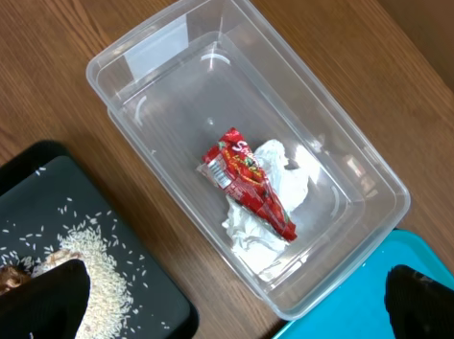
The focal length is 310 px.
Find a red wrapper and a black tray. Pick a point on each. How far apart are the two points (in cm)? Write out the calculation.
Red wrapper: pixel (230, 167), depth: about 33.7 cm
Black tray: pixel (12, 203), depth: about 35.7 cm
Difference in the image plane: about 25.7 cm
Depth difference = 35.7 - 33.7 = 2.0 cm
Total distance = sqrt(difference in the image plane^2 + depth difference^2) = sqrt(25.7^2 + 2.0^2) = 25.8 cm
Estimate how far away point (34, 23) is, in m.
0.399
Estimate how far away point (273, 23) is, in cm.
45.2
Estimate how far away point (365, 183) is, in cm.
37.7
